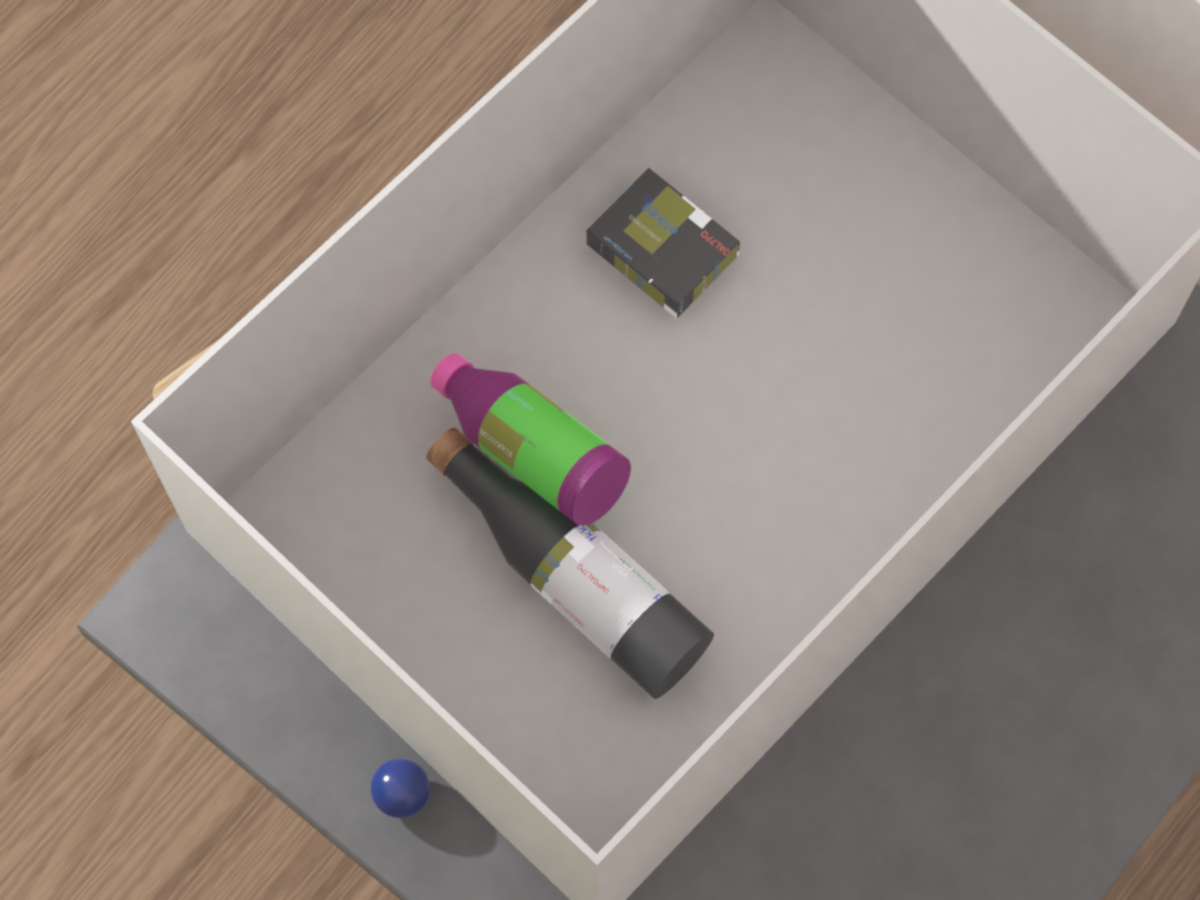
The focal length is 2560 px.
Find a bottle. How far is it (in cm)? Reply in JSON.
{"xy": [534, 439], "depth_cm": 171.1}
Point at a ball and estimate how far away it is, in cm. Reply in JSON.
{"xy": [400, 788], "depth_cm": 168.9}
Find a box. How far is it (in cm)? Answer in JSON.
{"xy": [662, 242], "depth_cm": 183.4}
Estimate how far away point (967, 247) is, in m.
1.859
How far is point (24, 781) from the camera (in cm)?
242.6
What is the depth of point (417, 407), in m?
1.819
